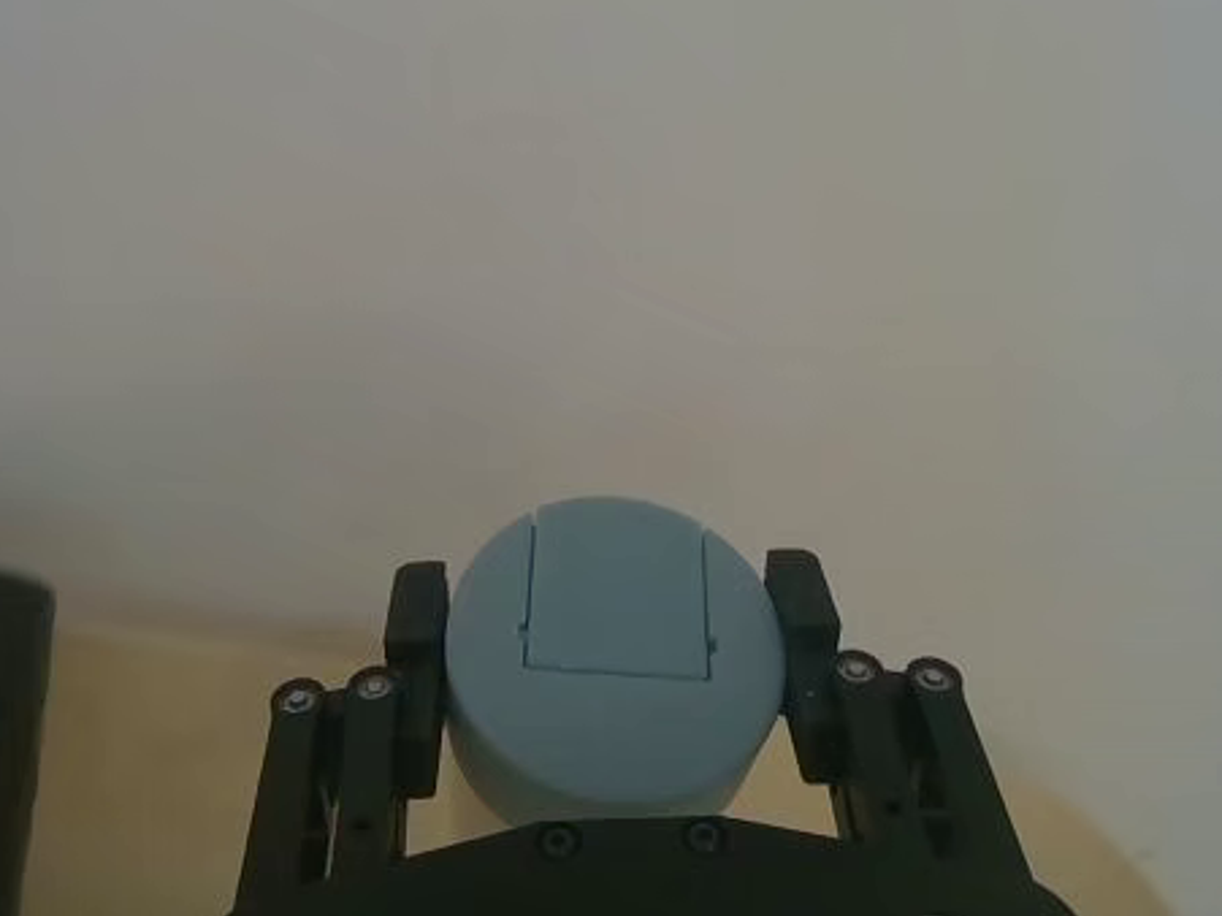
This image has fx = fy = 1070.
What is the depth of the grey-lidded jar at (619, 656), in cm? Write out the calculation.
Physical span ≈ 4.7 cm
Edge pixels: (449, 666), (779, 647)
Span in the image = √((779 − 449)² + (666 − 647)²) = 331 px
Distance = focal length × physical span ÷ span in the image = 1070 × 4.7 ÷ 331 = 15.2 cm
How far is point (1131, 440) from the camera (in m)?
0.223
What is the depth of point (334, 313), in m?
0.202
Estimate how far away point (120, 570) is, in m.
0.242
